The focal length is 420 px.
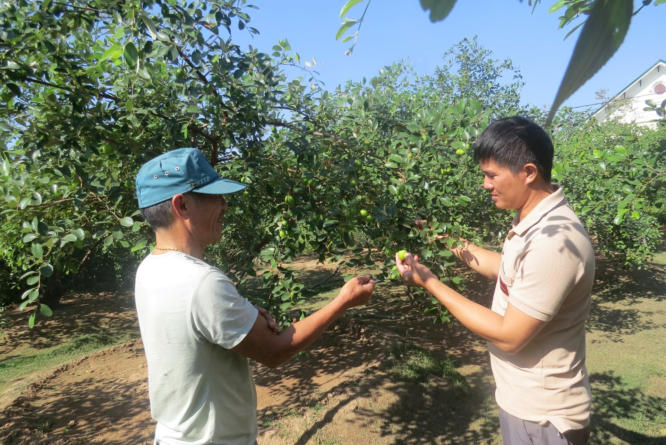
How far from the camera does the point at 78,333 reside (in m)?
7.69

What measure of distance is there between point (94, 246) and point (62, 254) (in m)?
1.41

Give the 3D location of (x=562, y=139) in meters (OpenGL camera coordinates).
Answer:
(4.77, 1.73, -8.66)

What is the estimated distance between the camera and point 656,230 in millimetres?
8109

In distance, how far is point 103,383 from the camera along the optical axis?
5.24 meters

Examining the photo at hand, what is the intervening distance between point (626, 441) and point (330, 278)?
111 inches

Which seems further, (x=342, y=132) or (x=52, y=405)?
(x=52, y=405)

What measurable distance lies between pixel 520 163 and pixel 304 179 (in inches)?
58.7

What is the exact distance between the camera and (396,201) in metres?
2.56

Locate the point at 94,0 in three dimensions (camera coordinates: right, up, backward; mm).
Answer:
(-1306, 1215, -2285)

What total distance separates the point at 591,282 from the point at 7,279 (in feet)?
30.4

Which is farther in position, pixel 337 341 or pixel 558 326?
pixel 337 341

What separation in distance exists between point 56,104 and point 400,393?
384 cm

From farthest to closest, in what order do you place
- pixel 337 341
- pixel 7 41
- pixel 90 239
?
1. pixel 337 341
2. pixel 90 239
3. pixel 7 41

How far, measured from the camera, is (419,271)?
5.56 feet

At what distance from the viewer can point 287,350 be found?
1.35m

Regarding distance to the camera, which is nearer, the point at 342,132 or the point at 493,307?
the point at 493,307

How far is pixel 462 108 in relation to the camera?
2.52 metres

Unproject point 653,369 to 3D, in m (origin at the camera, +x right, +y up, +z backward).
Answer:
(3.87, -1.77, -5.04)

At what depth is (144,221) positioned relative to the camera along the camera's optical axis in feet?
7.82

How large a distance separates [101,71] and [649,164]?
9.70ft

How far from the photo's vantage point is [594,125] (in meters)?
8.91

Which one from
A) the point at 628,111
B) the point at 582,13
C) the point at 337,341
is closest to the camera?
the point at 582,13
